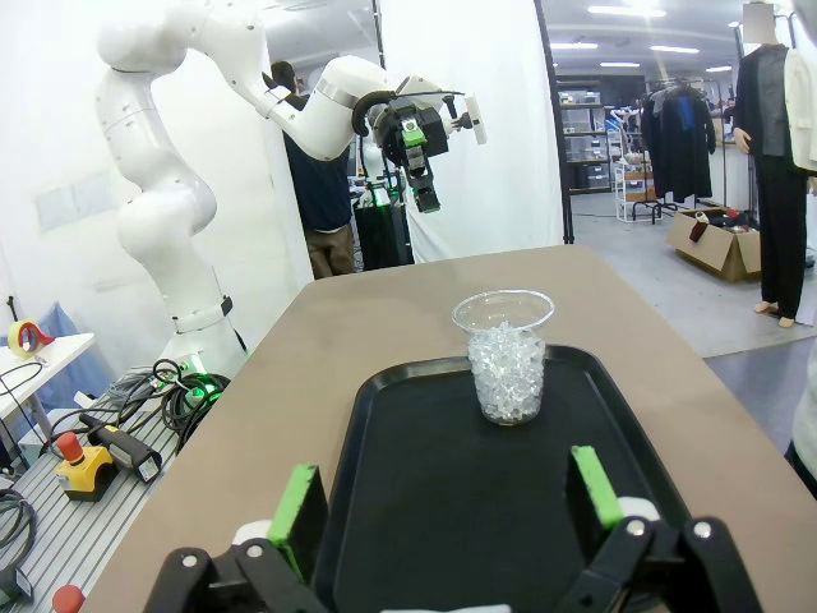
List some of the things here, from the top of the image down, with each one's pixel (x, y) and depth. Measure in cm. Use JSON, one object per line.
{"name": "blue cloth", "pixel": [686, 105], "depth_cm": 308.1}
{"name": "black jacket", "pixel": [747, 109], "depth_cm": 174.9}
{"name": "mannequin", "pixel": [762, 125], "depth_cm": 167.7}
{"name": "black jacket", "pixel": [321, 188], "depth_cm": 205.9}
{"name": "cardboard box", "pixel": [733, 257], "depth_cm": 246.0}
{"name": "yellow tape roll", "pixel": [26, 339], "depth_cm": 92.0}
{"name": "clear plastic cup", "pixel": [506, 354], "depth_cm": 38.1}
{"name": "blue cloth", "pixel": [86, 374], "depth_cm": 192.1}
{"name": "black tray", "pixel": [435, 505], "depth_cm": 34.3}

